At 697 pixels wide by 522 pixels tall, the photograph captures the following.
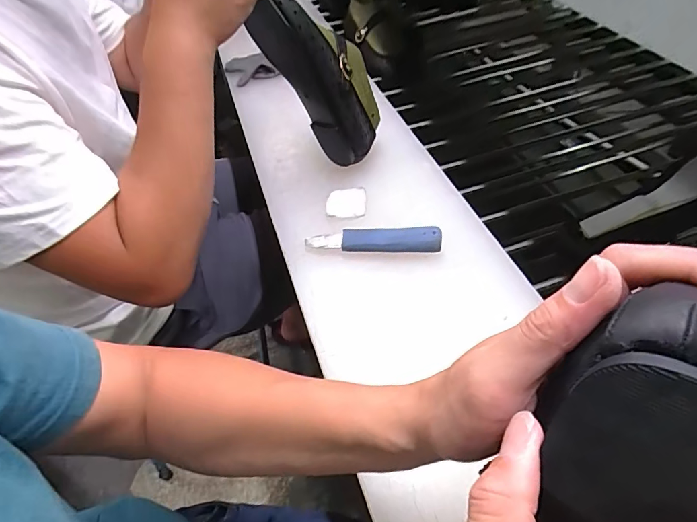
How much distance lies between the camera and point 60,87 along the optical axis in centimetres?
40.4

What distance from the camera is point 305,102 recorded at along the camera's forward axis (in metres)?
0.585

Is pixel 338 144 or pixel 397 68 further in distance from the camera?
pixel 397 68

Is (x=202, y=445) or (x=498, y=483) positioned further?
(x=202, y=445)

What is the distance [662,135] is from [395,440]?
3.559 feet

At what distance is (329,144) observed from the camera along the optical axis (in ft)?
1.981

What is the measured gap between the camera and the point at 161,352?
35.3 centimetres

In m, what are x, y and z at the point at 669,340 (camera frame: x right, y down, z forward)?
(0.109, 0.027, 0.153)

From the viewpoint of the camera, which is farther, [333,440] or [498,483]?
[333,440]

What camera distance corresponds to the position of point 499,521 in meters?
0.160

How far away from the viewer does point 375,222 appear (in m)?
0.564

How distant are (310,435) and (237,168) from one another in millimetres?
775

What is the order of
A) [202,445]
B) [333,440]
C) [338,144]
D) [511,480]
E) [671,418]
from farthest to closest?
[338,144], [202,445], [333,440], [511,480], [671,418]

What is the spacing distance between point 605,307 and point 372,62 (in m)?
0.864

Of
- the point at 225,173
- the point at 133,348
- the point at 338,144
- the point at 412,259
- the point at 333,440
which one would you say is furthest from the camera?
the point at 225,173

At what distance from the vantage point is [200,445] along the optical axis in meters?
0.314

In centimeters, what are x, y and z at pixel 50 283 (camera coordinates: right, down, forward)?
(-35.9, 2.7, 54.1)

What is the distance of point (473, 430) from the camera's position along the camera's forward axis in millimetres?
199

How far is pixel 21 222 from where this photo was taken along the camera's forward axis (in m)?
0.360

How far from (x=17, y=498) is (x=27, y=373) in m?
0.062

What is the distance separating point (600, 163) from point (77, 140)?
1018mm

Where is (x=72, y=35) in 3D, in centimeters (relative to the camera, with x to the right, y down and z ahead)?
(-32.0, -26.2, 52.2)

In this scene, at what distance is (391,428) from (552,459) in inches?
3.82
